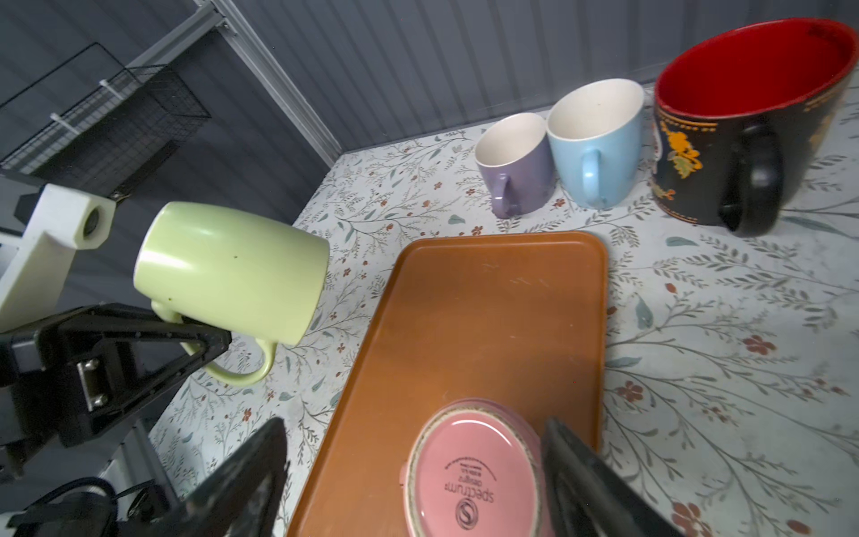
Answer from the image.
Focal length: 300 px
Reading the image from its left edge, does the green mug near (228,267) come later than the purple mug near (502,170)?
no
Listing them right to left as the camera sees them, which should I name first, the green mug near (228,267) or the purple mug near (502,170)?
the purple mug
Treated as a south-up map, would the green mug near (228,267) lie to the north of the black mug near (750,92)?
yes
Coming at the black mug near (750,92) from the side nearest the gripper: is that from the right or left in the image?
left
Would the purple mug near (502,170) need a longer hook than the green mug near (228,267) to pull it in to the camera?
yes
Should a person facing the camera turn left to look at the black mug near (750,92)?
yes
